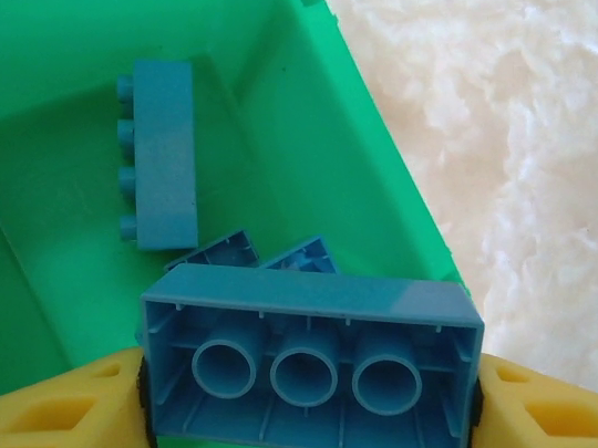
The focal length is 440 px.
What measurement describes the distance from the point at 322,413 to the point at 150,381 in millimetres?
36

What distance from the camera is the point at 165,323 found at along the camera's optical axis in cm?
8.7

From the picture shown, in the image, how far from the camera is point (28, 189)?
158 millimetres

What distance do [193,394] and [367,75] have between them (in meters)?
0.168

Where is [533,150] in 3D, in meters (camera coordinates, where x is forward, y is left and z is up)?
(0.240, -0.131, 0.041)

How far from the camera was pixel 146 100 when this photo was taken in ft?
0.480

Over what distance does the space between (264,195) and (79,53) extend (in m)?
0.085

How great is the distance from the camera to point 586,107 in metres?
0.257

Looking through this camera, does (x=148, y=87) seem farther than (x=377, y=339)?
Yes

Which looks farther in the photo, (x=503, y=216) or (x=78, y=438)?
(x=503, y=216)

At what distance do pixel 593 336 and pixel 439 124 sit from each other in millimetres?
150

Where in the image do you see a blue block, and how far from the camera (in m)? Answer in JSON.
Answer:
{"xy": [308, 332], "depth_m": 0.086}

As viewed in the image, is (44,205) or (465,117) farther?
(465,117)

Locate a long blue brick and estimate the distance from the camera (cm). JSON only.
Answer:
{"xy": [160, 155], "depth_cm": 14.5}

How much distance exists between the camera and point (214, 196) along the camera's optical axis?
17.9 cm

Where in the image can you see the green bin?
(58, 17)

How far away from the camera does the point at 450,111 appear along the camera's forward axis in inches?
8.82

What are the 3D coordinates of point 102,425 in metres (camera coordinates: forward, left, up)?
(0.067, 0.030, -0.031)

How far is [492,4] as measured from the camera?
0.788 feet

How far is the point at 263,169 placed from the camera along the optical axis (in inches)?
7.35
